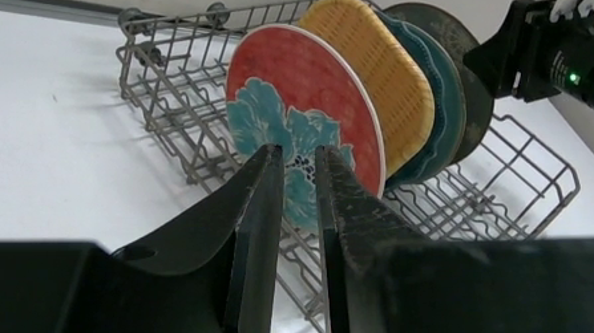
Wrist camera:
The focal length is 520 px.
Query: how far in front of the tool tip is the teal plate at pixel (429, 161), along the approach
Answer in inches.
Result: 8.4 in.
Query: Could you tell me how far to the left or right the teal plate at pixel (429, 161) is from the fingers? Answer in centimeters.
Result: Right: 12.6 cm.
